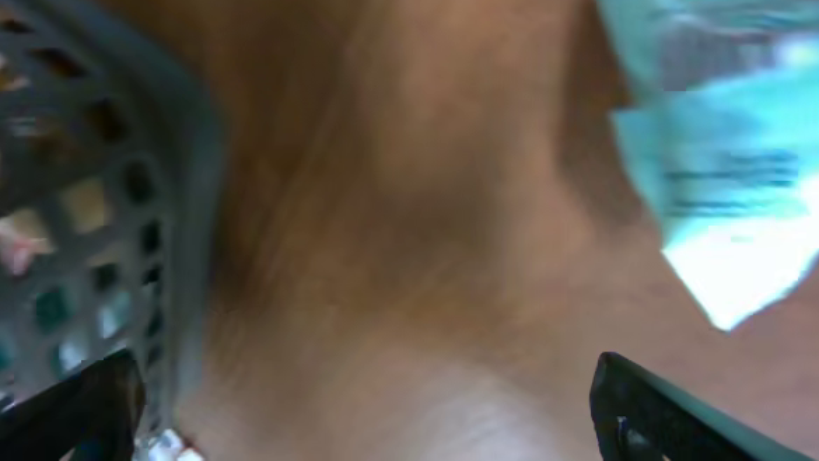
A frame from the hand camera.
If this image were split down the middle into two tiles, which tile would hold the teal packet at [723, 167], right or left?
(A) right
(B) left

A

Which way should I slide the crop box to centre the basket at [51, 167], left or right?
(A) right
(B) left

B

